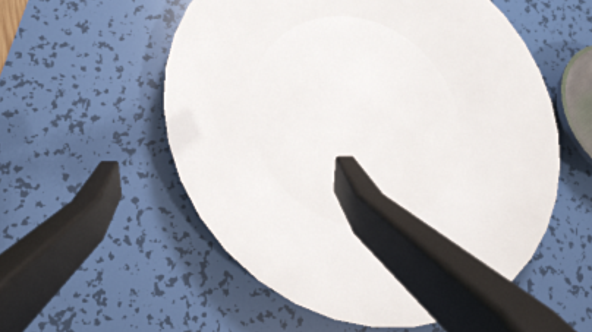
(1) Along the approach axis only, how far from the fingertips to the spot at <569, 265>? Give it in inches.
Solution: Approximately 3.6 in.
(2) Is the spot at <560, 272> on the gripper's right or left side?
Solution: Right.
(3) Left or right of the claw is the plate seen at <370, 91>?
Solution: Right.
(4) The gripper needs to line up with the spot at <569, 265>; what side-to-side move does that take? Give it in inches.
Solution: 8.3 in right.
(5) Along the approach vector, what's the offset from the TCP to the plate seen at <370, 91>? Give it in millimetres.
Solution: Approximately 137 mm.
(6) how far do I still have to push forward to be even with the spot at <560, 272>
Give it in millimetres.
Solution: Approximately 87 mm.
